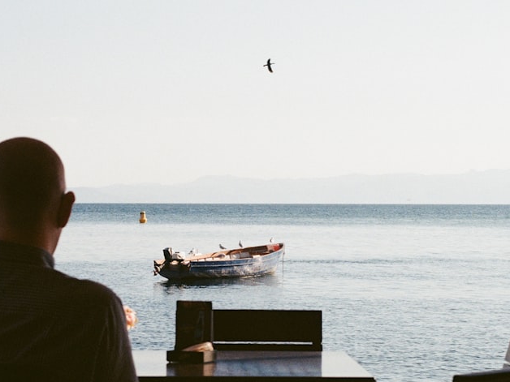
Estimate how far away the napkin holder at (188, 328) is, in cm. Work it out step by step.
Endpoints: (190, 300), (190, 364)
Physical size: about 23.7 cm
Size in pixels = 364 - 300 = 64 px
Focal length: about 930 px
Distance = focal length * physical size / size in pixels = 930 * 23.7 / 64 = 344.4 cm
